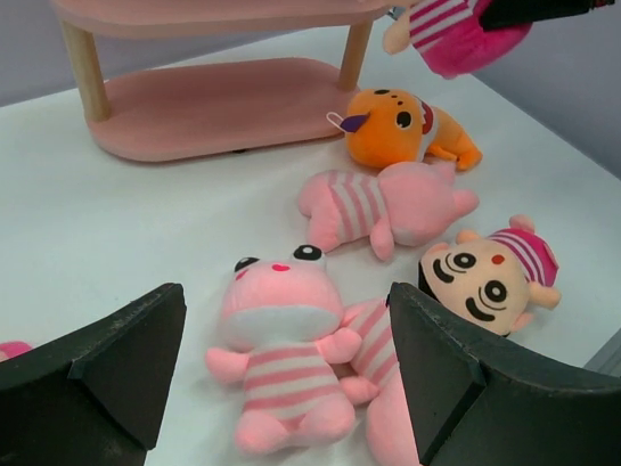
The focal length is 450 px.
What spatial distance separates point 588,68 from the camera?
710mm

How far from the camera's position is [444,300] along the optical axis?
43.4 centimetres

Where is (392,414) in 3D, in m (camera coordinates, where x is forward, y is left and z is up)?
(0.359, -0.067, -0.147)

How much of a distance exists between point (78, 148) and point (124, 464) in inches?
22.10

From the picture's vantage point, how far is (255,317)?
383 mm

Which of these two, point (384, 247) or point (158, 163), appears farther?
point (158, 163)

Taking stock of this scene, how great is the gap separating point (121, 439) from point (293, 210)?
0.469 m

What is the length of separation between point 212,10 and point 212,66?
0.751 feet

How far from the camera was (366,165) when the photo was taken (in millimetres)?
627

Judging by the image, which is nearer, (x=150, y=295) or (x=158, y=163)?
(x=150, y=295)

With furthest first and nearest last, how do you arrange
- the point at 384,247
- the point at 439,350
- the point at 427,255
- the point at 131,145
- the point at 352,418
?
the point at 131,145
the point at 384,247
the point at 427,255
the point at 352,418
the point at 439,350

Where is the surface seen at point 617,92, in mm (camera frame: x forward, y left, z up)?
(692, -474, 216)

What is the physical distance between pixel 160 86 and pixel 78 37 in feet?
0.502

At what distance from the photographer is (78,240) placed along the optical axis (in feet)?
1.596

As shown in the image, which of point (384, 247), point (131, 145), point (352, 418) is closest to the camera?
point (352, 418)

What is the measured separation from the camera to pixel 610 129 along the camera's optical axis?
71.9 centimetres

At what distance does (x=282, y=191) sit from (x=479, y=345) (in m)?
0.497

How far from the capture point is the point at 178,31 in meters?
0.438

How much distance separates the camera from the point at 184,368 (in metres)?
0.418

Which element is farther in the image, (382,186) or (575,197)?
(575,197)

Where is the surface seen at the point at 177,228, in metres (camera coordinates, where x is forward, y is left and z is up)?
(0.516, 0.155, 0.005)

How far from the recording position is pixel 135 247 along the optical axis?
0.491 m

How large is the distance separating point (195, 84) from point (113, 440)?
61.7 centimetres
